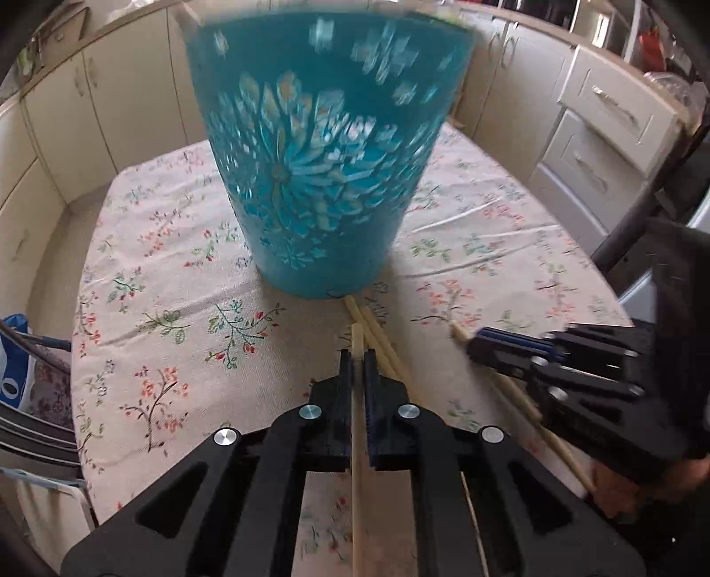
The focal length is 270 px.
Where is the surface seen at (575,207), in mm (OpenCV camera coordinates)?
(701, -255, 621)

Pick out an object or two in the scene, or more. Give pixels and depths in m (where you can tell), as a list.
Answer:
- teal cut-out basket (310, 156): 0.086 m
- pale wooden chopstick (357, 444)

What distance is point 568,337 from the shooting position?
128 millimetres

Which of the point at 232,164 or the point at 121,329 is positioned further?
the point at 121,329

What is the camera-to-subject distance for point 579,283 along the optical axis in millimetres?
212

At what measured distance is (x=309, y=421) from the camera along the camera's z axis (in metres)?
0.07

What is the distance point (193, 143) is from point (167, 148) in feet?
0.41

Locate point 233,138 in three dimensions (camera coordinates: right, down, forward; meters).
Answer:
(-0.044, -0.055, 0.083)

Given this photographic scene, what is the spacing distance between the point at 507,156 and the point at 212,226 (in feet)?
3.46

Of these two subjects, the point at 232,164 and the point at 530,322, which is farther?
the point at 530,322

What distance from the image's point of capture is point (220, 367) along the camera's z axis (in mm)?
146

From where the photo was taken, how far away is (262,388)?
0.14 metres

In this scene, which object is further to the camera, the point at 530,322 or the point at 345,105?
the point at 530,322

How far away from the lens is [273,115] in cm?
7.1

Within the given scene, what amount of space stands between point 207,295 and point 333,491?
0.15 meters

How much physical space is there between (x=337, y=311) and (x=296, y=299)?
29mm

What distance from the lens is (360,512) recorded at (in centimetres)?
10.8

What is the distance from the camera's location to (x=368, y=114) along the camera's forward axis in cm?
7.4
